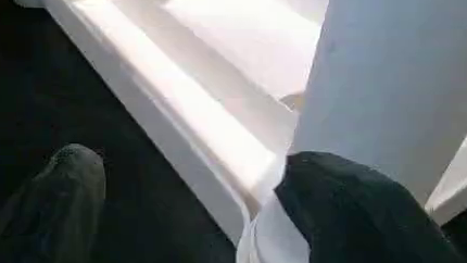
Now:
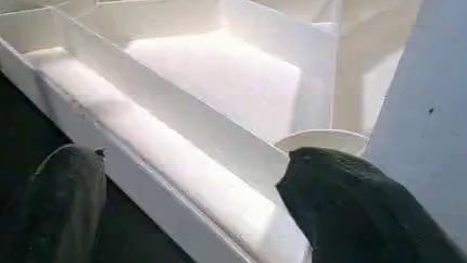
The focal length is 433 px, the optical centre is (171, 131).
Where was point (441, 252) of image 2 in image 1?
on the gripper
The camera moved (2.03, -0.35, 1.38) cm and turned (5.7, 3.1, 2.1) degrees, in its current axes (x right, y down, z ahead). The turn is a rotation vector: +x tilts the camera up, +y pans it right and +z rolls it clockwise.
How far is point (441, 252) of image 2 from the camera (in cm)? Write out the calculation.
Same point in image 1: it moves with the camera, so can't triangulate
Depth by eye ≈ 6.7 cm
